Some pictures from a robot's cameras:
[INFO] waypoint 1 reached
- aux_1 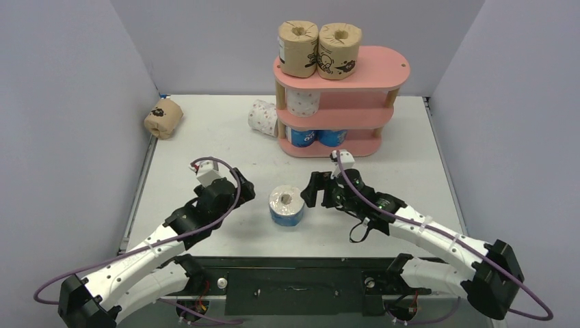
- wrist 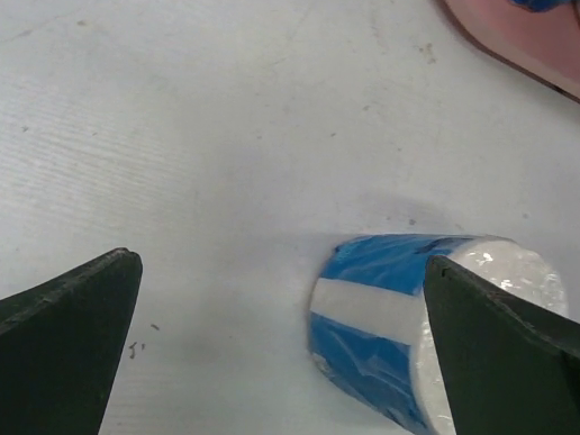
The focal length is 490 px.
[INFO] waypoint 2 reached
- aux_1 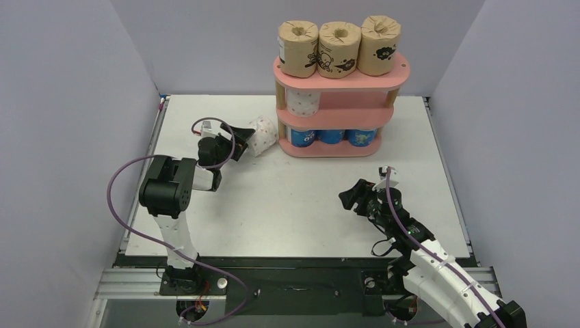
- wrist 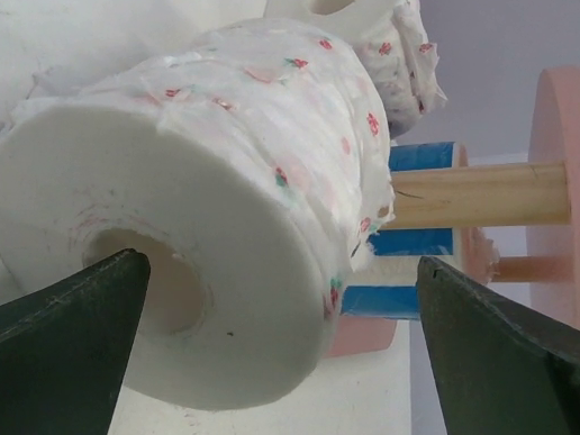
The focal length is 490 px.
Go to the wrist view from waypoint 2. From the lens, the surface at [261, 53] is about 15 centimeters away.
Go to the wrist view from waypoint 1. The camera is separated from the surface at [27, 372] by 9 centimeters.
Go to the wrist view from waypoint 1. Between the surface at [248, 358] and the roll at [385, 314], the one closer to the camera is the roll at [385, 314].
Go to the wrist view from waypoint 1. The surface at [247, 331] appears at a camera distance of 29 centimeters.
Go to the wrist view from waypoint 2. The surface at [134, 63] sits 22 centimeters from the camera.
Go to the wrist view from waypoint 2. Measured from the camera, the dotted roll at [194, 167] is 11 centimeters away.
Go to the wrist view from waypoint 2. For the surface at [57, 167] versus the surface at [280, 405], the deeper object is the surface at [280, 405].
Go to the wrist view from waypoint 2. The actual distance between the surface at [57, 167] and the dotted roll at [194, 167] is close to 4 centimeters.
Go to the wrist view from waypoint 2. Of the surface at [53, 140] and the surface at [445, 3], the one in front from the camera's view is the surface at [53, 140].
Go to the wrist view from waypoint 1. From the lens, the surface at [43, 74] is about 25 centimeters away.
